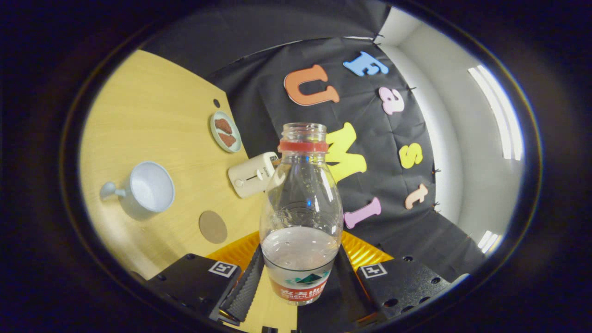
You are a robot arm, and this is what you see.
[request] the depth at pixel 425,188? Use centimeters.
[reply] 100.3 cm
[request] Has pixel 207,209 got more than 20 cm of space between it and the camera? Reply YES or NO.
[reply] YES
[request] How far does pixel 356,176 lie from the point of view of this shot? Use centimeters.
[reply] 89.1 cm
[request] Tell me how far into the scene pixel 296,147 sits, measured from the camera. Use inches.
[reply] 3.4 in
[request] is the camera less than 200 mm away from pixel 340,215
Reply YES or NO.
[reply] YES
